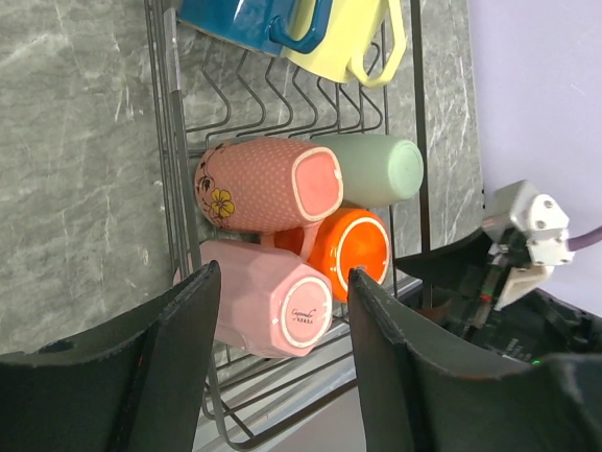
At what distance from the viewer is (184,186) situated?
241 mm

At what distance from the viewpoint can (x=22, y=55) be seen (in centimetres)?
27.4

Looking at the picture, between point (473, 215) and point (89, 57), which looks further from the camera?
point (473, 215)

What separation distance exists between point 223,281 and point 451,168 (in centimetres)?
50.2

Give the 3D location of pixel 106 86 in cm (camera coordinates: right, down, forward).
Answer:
(-14.9, -10.7, 31.1)

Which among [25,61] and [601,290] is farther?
[601,290]

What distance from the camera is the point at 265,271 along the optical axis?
27.2 centimetres

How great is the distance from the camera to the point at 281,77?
0.423m

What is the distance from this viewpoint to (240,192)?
29.7cm

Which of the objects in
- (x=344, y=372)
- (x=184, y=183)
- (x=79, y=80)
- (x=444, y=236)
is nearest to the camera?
(x=184, y=183)

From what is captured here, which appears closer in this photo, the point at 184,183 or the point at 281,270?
the point at 184,183

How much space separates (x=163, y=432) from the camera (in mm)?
91

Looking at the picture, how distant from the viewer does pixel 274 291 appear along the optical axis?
0.260m

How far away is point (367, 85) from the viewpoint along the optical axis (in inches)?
12.97

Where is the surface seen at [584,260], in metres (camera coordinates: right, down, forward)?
(0.495, 0.060, 0.706)

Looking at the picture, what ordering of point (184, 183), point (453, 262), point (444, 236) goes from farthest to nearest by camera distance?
point (444, 236), point (453, 262), point (184, 183)

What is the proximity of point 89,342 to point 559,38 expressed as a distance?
800 mm

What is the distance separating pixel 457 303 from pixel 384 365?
231mm

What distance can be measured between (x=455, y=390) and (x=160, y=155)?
33.1cm

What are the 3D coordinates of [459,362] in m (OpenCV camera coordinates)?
(0.026, 0.023, 0.067)

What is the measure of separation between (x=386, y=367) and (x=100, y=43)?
0.326m

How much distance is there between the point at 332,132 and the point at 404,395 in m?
0.427

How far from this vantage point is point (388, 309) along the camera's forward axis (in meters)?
0.102
